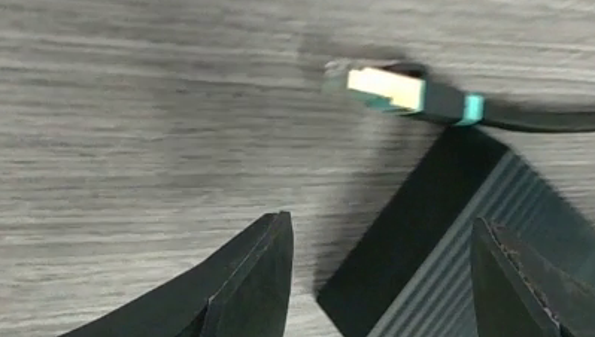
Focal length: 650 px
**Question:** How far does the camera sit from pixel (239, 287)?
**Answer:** 10.1 cm

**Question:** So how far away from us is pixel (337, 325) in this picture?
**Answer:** 17.4 cm

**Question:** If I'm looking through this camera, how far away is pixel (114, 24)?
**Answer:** 14.6 cm

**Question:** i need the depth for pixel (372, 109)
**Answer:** 17.1 cm

